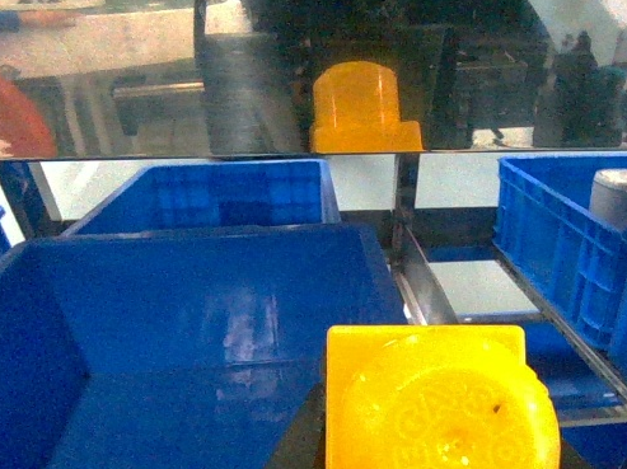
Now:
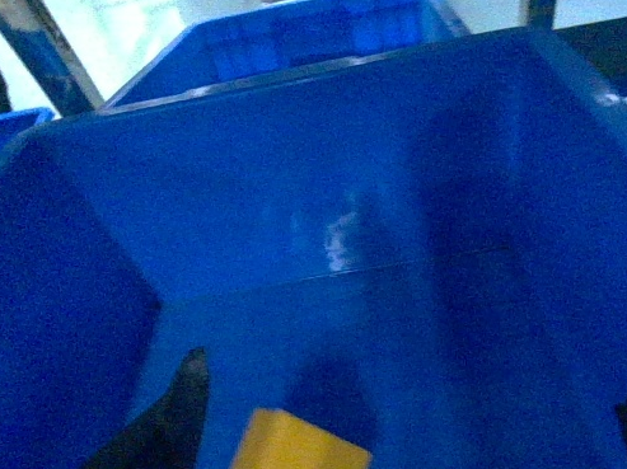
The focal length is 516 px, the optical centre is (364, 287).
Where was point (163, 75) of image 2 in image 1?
[120, 205]
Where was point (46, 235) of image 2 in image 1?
[24, 314]
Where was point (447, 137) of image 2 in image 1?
[310, 281]
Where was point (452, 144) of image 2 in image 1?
[314, 285]
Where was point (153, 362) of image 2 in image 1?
[78, 417]
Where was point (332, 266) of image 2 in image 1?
[226, 358]
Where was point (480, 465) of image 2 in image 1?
out of view
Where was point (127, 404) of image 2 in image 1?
[54, 446]
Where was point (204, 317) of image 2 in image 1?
[123, 387]
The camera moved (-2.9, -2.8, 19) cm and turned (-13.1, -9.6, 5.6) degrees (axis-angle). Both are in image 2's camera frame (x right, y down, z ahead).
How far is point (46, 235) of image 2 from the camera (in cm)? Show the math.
Match in image 1: (24, 314)
Lens distortion: small
Without the rotation = (24, 314) rotated by (13.1, 9.6, -5.6) degrees = (133, 225)
Disparity in x = 133 − 46 = 87 px
Pixels from centre = 133 − 364 = -231 px
Depth = (focal length × move right − pixels from centre × move ahead) / disparity = (516 × (-2.9) − (-231) × 19) / 87 = (-1496.4 − (-4389)) / 87 = 2892.6 / 87 = 33.2 cm
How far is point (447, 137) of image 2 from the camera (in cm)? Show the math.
Match in image 1: (310, 281)
Lens distortion: small
Without the rotation = (310, 281) rotated by (13.1, 9.6, -5.6) degrees = (390, 162)
Disparity in x = 390 − 447 = -57 px
Pixels from centre = 390 − 364 = 26 px
Depth = (focal length × move right − pixels from centre × move ahead) / disparity = (516 × (-2.9) − 26 × 19) / (-57) = (-1496.4 − 494) / (-57) = -1990.4 / (-57) = 34.9 cm
